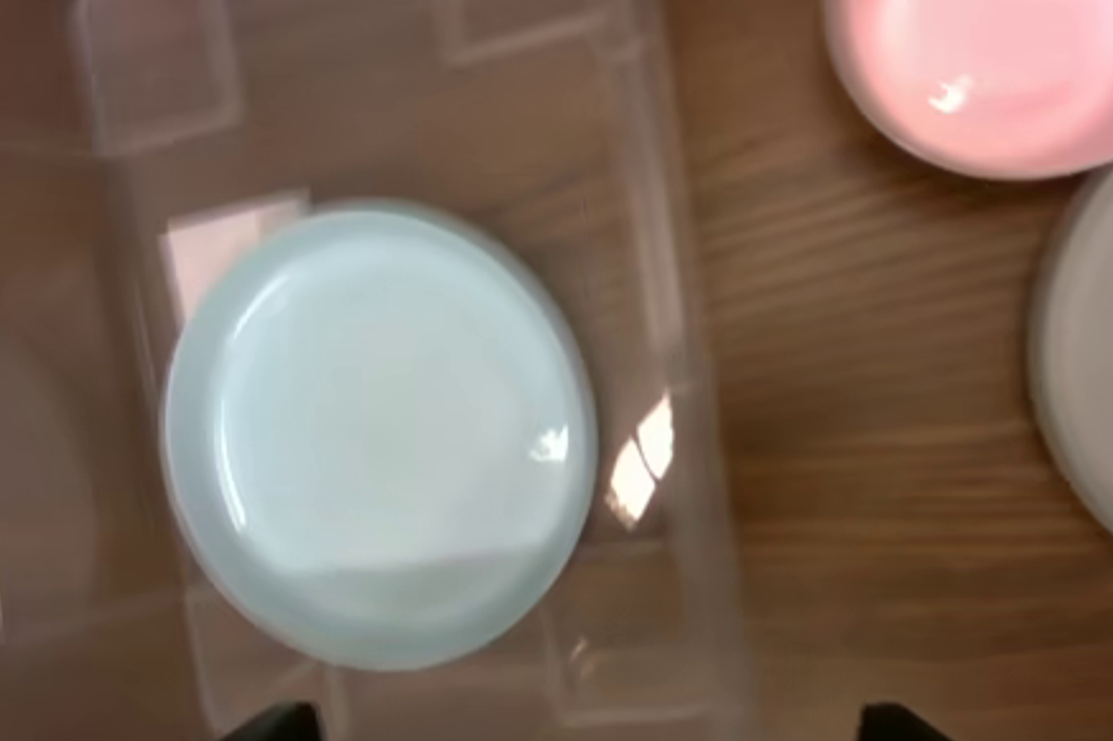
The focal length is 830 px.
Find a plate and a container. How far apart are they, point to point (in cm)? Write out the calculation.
Plate: pixel (380, 421), depth ≈ 34.1 cm
Container: pixel (11, 133), depth ≈ 34.2 cm
Gap across the image ≈ 19.7 cm
Depth gap = 34.2 - 34.1 = 0.1 cm
Distance = √(gap across the image² + depth gap²) = √(19.7² + 0.1²) = 19.7 cm
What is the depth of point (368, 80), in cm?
34.6
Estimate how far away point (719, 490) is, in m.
0.33
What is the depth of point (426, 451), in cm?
33.7
